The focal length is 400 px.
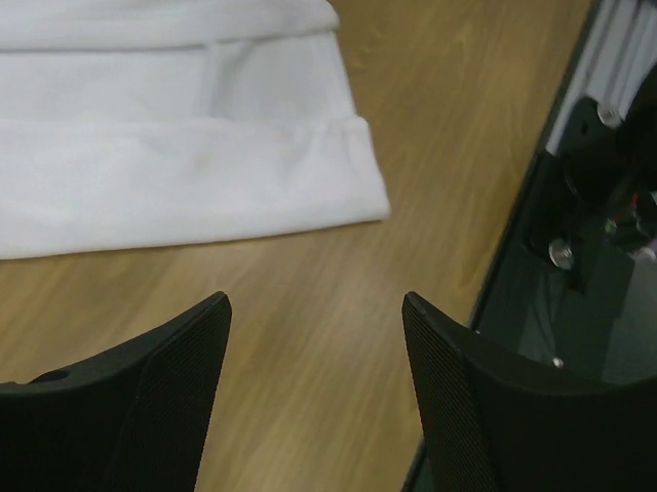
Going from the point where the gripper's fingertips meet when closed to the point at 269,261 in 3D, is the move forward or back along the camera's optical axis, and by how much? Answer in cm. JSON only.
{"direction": "forward", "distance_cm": 15.1}

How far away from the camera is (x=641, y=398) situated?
3.9 cm

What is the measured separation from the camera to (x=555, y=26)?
1.465 ft

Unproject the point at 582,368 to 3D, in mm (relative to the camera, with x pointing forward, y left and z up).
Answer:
(345, -218, -102)

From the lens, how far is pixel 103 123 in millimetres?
291

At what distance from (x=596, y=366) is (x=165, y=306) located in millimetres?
360

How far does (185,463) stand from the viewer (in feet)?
0.339

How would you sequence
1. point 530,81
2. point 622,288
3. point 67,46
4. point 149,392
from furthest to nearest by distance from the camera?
point 530,81 → point 622,288 → point 67,46 → point 149,392

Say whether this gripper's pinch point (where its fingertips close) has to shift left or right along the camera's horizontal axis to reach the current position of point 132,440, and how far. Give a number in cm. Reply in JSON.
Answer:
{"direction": "left", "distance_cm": 3.2}

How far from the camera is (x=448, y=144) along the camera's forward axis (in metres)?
0.369

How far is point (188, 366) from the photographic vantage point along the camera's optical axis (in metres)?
0.105

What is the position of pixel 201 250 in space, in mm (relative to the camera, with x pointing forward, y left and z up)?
(289, 93, 0)

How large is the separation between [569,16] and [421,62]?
21.8cm

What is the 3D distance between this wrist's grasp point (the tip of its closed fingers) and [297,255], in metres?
0.159

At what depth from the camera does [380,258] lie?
324mm

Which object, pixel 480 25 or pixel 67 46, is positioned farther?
pixel 480 25

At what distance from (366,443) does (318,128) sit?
249 mm

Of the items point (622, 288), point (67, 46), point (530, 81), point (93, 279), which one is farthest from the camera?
point (530, 81)

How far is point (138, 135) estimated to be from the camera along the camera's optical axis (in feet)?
0.971

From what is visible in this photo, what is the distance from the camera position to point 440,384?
0.098 m

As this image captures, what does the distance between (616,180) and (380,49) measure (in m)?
0.237

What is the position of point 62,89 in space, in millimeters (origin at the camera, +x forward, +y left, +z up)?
(287, 194, 117)

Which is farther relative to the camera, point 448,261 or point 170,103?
point 448,261

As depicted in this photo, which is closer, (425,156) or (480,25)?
(425,156)

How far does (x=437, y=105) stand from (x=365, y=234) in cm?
15.2

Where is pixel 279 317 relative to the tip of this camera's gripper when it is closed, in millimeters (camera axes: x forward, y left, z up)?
(143, 31, -29)

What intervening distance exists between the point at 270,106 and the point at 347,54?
9.4 cm
